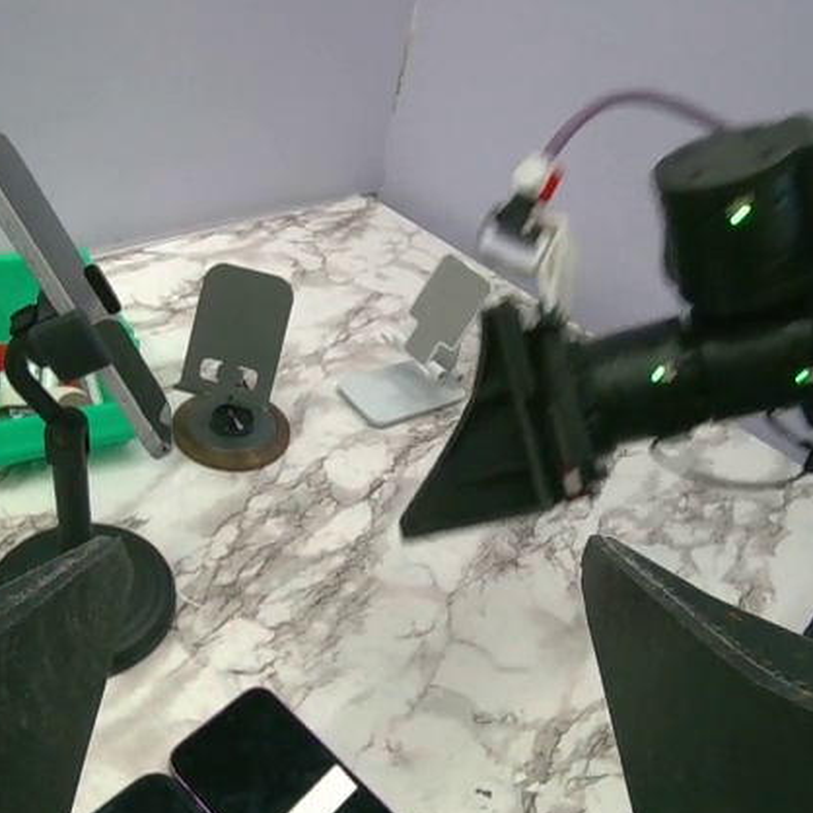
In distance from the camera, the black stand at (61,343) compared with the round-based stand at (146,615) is closer.
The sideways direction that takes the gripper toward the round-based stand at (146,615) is left.
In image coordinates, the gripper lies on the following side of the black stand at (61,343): right.
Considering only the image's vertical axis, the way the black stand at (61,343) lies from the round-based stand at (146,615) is up.
